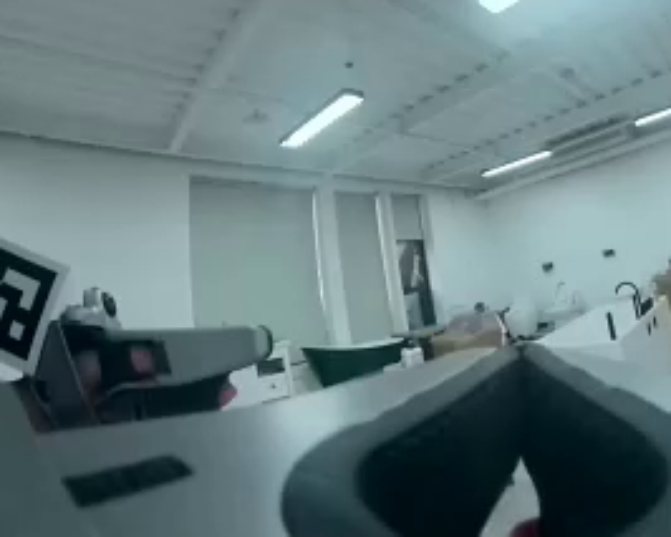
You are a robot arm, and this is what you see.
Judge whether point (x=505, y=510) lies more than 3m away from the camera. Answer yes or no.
No.
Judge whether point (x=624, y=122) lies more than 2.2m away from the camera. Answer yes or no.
Yes.
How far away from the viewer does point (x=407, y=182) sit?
Around 5.35m.
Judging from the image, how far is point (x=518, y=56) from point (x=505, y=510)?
Around 2.90m.
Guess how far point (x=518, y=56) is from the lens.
Around 2.32m.
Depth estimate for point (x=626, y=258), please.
Around 4.03m.
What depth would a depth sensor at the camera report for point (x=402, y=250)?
Around 5.44m.
